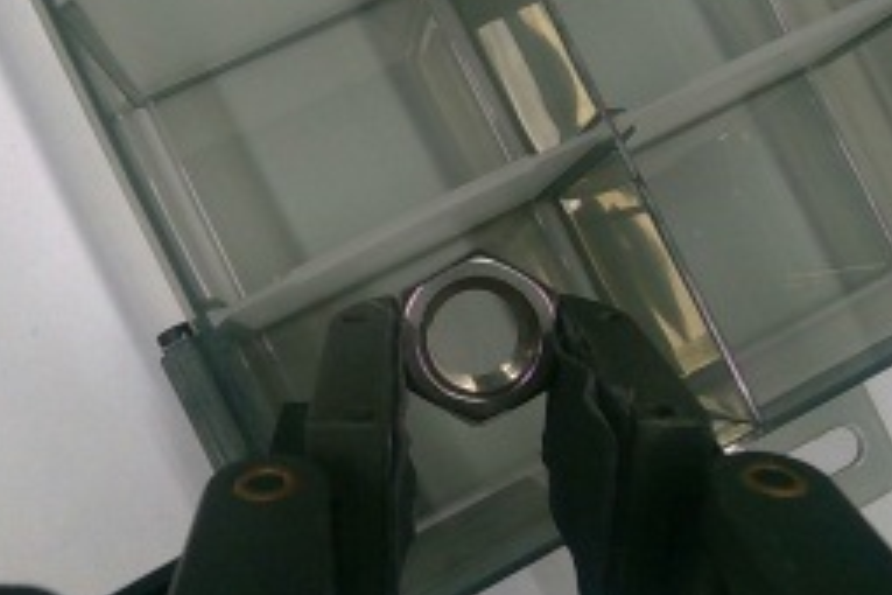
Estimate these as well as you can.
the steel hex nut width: 0.018 m.
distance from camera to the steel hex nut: 0.097 m.
